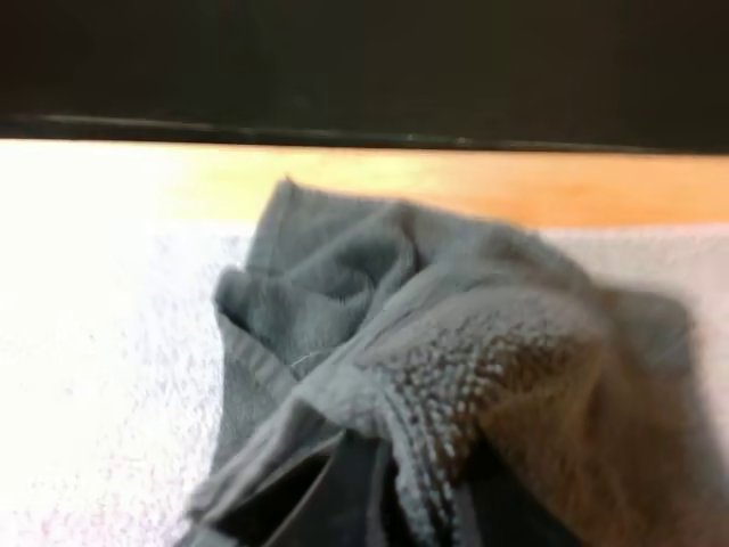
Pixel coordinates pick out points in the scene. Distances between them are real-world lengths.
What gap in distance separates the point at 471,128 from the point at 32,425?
32.0cm

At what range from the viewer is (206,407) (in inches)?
14.37

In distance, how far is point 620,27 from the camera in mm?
512

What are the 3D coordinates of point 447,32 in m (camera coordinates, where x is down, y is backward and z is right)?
(-0.186, -0.515, 0.055)

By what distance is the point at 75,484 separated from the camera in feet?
1.14

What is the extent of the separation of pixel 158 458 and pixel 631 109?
1.217 feet

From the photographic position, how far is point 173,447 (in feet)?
1.17

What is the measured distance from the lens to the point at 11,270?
40.9 cm

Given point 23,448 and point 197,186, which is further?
point 197,186

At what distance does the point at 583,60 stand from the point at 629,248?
0.533 ft

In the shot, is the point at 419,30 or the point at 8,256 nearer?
the point at 8,256

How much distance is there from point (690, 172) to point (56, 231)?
39.6 cm

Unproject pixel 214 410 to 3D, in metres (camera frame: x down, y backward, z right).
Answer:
(0.066, -0.364, -0.083)

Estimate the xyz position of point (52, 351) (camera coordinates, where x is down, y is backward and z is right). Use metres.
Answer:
(0.037, -0.383, -0.175)

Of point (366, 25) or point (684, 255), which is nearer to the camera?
point (684, 255)

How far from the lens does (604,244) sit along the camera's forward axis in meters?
0.41

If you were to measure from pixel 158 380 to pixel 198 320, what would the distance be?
0.04 metres

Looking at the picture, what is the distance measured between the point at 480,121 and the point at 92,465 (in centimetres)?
31.8

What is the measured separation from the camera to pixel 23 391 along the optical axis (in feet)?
1.22

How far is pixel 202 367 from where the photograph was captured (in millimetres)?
376

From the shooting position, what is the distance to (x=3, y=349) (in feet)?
1.26
